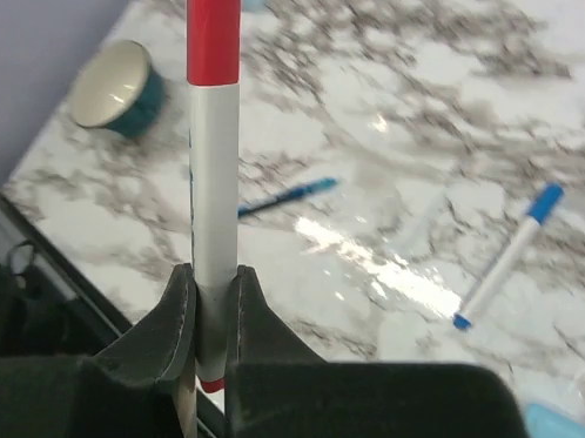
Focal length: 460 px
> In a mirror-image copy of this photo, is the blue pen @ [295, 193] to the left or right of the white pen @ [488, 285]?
Right.
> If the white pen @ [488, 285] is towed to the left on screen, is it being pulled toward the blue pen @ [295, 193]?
Yes.
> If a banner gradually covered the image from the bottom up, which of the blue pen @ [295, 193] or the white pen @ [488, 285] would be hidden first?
The white pen.
